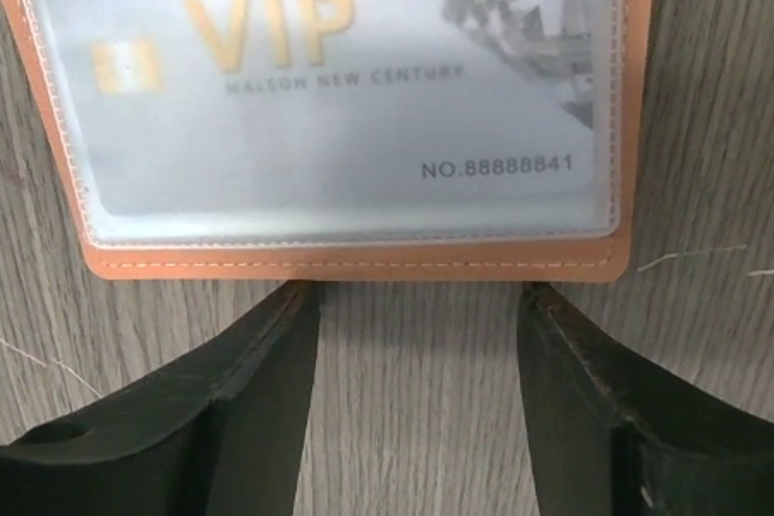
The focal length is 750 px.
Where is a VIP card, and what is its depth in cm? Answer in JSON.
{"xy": [326, 26], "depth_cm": 11.5}
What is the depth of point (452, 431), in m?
0.169
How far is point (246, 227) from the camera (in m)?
0.133
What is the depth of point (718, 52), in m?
0.124
